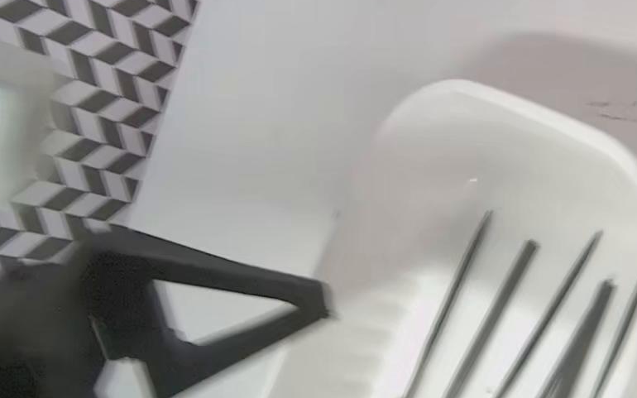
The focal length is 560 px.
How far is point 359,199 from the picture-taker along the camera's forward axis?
298 mm

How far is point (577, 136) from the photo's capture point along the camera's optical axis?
0.623 ft

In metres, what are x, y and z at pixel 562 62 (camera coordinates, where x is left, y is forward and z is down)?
(-0.127, 0.268, -0.067)

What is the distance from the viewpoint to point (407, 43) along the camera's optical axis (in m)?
0.36

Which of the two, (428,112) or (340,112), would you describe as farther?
(340,112)

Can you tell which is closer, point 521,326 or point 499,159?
point 521,326

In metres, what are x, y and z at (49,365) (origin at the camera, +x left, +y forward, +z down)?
(0.067, 0.173, 0.042)

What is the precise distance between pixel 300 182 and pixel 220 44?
7.89 inches

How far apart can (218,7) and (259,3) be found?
0.07 m

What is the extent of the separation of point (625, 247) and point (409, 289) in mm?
125

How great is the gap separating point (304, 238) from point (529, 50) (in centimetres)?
18.7

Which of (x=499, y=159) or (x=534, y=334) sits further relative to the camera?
(x=499, y=159)

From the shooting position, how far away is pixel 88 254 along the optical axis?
8.36 inches

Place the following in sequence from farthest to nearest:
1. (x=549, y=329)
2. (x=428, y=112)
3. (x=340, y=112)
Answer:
(x=340, y=112) → (x=428, y=112) → (x=549, y=329)

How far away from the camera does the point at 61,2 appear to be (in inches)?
24.26

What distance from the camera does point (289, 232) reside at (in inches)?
15.90

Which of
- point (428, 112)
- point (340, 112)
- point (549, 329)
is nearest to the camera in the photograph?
point (549, 329)

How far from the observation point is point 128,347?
0.667ft

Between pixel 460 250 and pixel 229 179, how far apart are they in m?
0.24

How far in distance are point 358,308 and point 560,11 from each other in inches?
7.39

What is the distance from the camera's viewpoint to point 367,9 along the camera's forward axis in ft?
1.32

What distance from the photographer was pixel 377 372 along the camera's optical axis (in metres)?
0.31

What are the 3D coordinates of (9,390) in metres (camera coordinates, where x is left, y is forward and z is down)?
(0.073, 0.166, 0.045)
